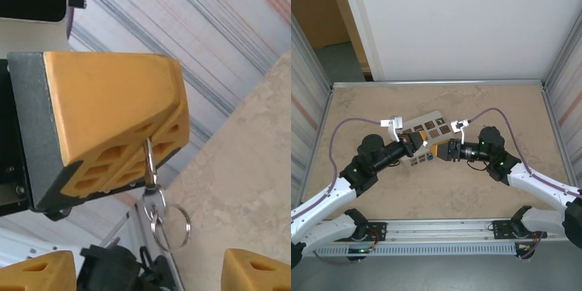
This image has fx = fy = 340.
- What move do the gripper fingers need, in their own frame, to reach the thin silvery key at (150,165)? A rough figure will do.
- right by 0 cm, up by 1 cm and forward by 3 cm
